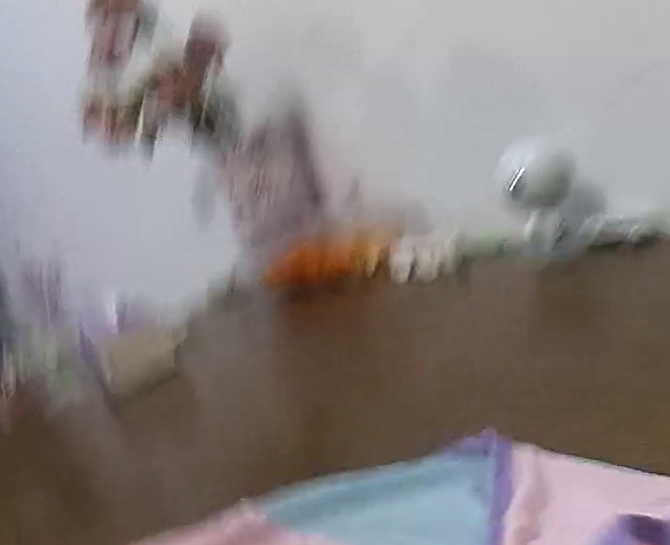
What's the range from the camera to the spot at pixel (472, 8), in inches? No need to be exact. roughly 33 in
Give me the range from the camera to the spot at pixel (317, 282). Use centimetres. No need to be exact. roughly 98 cm
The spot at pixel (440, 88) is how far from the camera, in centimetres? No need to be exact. roughly 91 cm
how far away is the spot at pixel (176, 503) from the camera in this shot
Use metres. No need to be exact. roughly 0.46 m
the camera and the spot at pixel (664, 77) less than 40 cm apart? nope
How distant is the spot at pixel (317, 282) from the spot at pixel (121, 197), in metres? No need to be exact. roughly 0.99 m
